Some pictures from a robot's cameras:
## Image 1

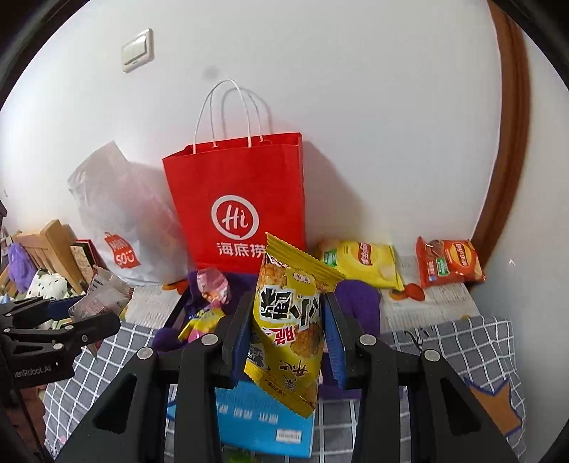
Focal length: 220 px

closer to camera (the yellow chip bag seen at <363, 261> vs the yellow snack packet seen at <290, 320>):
The yellow snack packet.
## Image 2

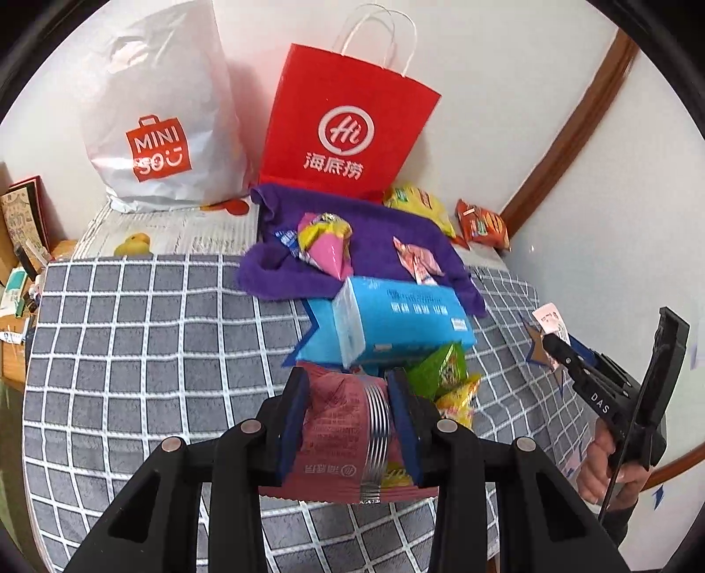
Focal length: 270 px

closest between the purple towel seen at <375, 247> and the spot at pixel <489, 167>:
The purple towel seen at <375, 247>.
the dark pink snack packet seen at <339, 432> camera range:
10 centimetres.
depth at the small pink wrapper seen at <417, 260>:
41 centimetres.
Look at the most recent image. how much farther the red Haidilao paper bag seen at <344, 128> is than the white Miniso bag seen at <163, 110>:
14 centimetres.
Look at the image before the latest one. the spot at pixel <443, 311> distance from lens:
34 centimetres.
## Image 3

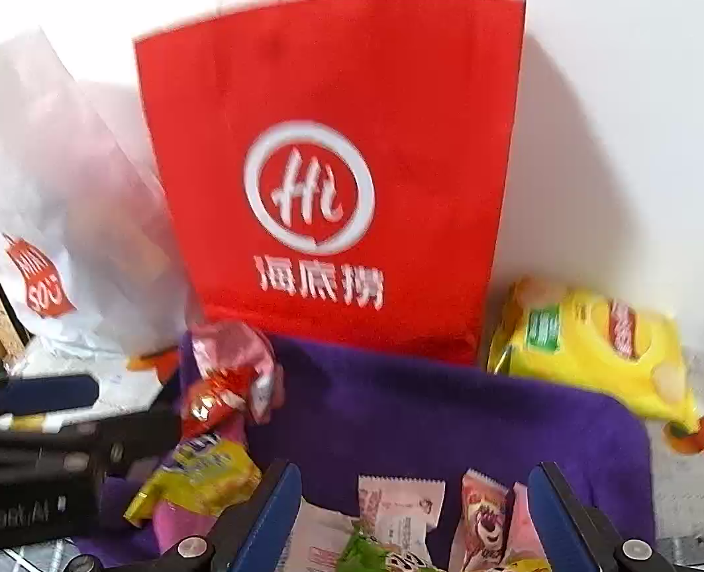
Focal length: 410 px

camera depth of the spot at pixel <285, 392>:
30 centimetres.
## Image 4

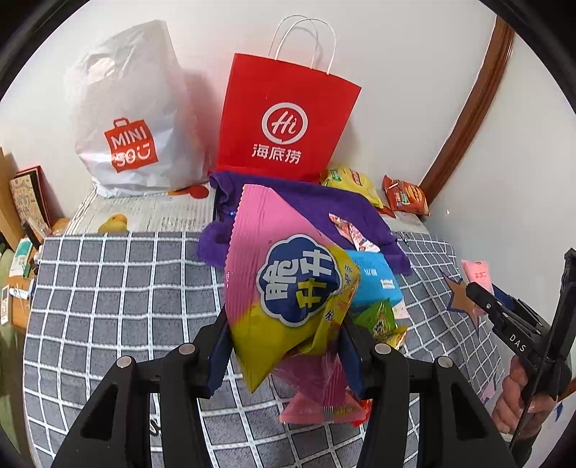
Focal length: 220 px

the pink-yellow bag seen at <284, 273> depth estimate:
9 centimetres.
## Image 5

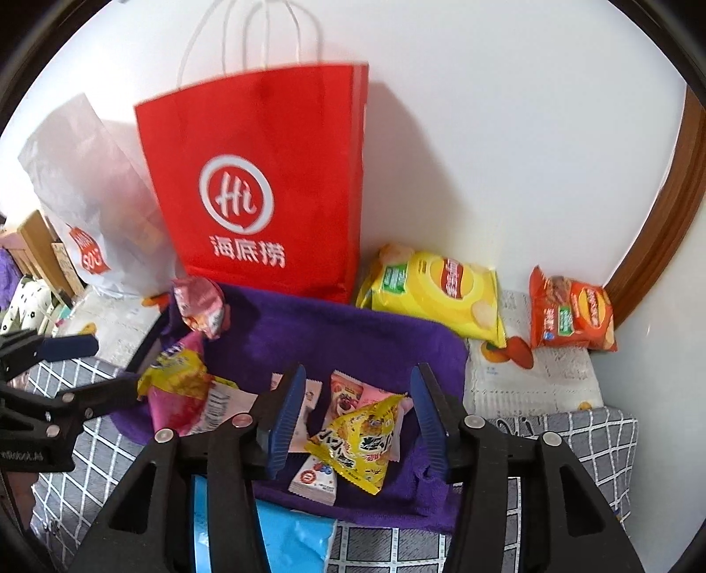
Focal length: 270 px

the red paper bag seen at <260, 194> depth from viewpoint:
22 centimetres.
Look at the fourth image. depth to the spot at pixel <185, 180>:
38 centimetres.
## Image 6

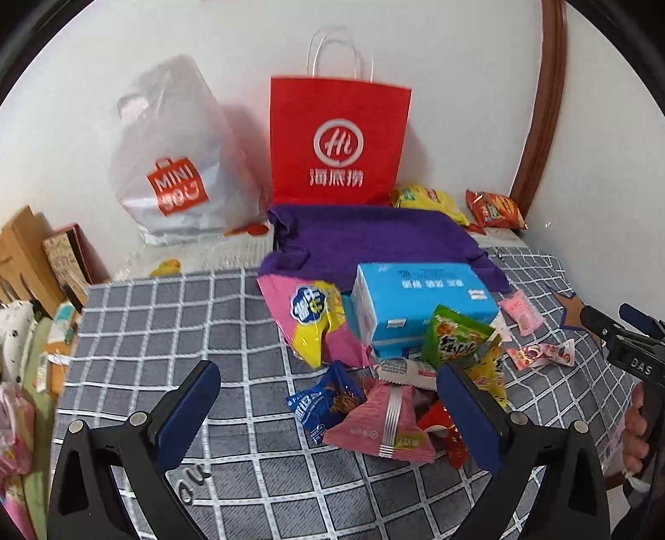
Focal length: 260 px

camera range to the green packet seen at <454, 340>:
21 centimetres.
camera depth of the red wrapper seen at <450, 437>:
16 centimetres.
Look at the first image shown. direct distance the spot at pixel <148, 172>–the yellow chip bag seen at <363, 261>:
51 centimetres.
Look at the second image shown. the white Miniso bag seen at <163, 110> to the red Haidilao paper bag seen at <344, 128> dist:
26 centimetres.
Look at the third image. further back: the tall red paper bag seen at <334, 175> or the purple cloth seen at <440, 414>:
The purple cloth.
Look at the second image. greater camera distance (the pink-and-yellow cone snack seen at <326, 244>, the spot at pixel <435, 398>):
The pink-and-yellow cone snack seen at <326, 244>.
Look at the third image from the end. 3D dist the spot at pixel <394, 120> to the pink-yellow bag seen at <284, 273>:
60 centimetres.
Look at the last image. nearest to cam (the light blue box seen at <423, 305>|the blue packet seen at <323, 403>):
The blue packet.
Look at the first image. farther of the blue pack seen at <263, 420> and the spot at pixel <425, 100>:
The spot at pixel <425, 100>.
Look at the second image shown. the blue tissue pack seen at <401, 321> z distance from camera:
27 centimetres.
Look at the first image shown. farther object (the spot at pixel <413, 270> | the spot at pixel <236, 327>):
The spot at pixel <413, 270>.
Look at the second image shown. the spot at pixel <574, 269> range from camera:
51 centimetres.
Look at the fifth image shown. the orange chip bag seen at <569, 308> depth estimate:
30 centimetres.
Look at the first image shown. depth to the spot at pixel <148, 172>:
41 centimetres.
